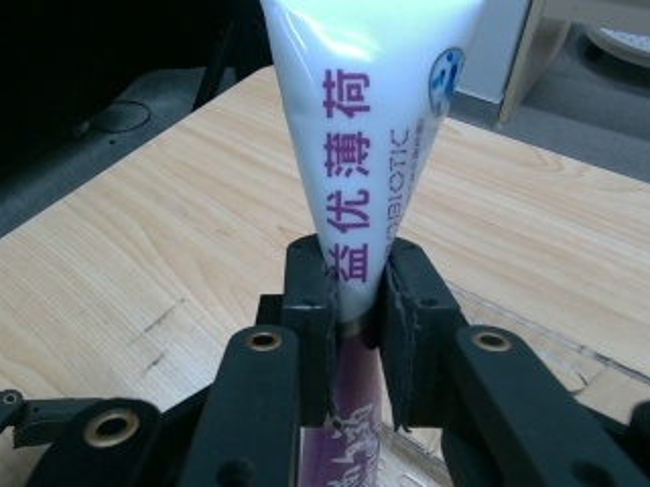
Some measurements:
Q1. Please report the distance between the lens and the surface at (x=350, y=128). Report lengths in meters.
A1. 0.074 m

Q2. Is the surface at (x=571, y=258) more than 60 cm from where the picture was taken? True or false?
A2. false

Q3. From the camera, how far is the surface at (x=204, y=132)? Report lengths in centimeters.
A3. 38.1 cm

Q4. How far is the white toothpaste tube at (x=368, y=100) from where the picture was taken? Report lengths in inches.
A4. 2.8 in

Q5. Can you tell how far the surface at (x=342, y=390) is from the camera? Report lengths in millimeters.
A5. 94 mm

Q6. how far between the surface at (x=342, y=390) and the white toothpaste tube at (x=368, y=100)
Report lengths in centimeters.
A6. 5.9 cm

